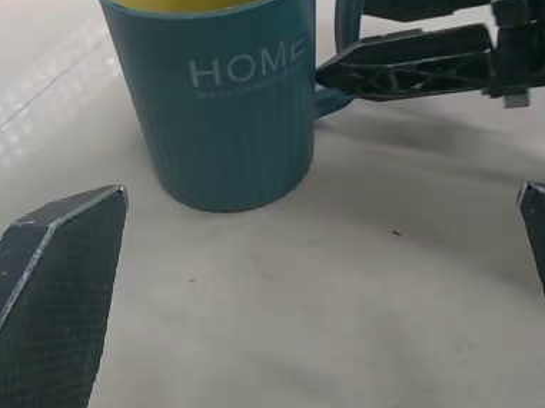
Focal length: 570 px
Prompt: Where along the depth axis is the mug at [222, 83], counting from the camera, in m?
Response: Roughly 0.190m.

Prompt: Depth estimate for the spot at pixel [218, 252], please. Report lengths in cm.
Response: Roughly 21.7cm.

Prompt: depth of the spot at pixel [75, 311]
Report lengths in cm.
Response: Roughly 7.8cm.

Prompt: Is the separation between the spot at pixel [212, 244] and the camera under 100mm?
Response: No.

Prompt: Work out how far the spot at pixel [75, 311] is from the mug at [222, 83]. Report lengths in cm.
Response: Roughly 12.5cm.

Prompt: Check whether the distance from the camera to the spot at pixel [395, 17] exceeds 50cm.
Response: No.

